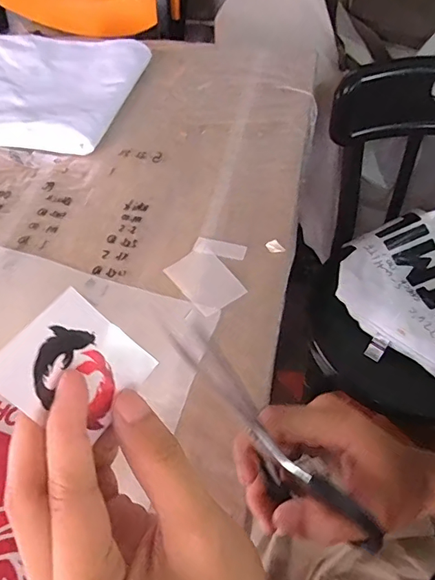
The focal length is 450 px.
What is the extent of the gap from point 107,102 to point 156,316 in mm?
303

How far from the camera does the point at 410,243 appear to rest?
2.616 ft

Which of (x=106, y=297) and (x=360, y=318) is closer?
(x=106, y=297)

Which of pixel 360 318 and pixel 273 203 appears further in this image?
pixel 360 318

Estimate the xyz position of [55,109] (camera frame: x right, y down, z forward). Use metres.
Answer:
(-0.188, -0.209, 0.547)

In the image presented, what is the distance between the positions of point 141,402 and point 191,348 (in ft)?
0.604

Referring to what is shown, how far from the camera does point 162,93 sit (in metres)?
0.602

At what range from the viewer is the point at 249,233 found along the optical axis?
0.442 m

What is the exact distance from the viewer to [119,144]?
543mm

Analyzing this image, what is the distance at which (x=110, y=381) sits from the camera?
7.46 inches

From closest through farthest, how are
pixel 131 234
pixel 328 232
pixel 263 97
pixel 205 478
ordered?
pixel 205 478
pixel 131 234
pixel 263 97
pixel 328 232

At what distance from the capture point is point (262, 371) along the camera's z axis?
0.355 m

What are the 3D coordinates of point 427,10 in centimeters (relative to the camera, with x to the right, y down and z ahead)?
(33.1, -43.8, 72.0)

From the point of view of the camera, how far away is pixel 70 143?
20.70 inches

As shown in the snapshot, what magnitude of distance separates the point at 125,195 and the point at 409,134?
0.512 meters

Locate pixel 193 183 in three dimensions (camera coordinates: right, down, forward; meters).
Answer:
(-0.026, -0.115, 0.499)

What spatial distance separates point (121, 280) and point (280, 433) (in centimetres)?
23.5

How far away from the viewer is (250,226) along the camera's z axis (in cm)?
44.8

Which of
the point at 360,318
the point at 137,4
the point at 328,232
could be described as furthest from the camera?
the point at 137,4

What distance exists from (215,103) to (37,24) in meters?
0.821

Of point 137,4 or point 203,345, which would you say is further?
point 137,4

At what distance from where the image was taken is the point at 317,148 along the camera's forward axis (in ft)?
2.538

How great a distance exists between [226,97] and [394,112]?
0.940 feet
